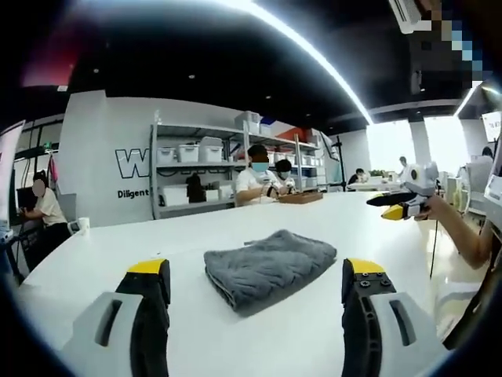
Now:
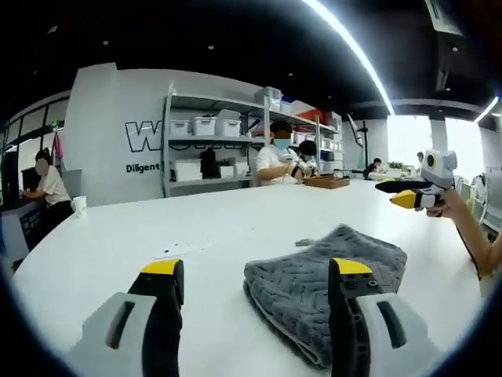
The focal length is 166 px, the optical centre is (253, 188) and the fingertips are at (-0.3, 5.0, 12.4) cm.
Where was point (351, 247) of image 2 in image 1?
[284, 244]
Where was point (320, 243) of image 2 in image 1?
[260, 242]
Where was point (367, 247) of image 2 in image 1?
[297, 244]
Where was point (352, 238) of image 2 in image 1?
[287, 238]
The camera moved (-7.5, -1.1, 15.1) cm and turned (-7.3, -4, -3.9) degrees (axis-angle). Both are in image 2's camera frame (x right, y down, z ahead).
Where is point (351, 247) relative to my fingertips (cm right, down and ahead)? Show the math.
Same point in image 1: (284, 244)
Lens distortion: too large to triangulate
Estimated depth ~ 23.8 cm
Right of the camera ~ 16.8 cm
Down from the camera ~ 10.2 cm
From the fingertips = (right, down, depth) - fingertips = (16.8, 10.2, 23.8) - (-0.3, 5.0, 12.4) = (17.1, 5.2, 11.4) cm
Between the fingers? no
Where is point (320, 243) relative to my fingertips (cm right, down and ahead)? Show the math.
Same point in image 1: (260, 242)
Lens distortion: too large to triangulate
Estimated depth ~ 26.1 cm
Right of the camera ~ 11.6 cm
Down from the camera ~ 9.6 cm
From the fingertips = (right, down, depth) - fingertips = (11.6, 9.6, 26.1) - (-0.3, 5.0, 12.4) = (11.9, 4.6, 13.7) cm
Between the fingers? no
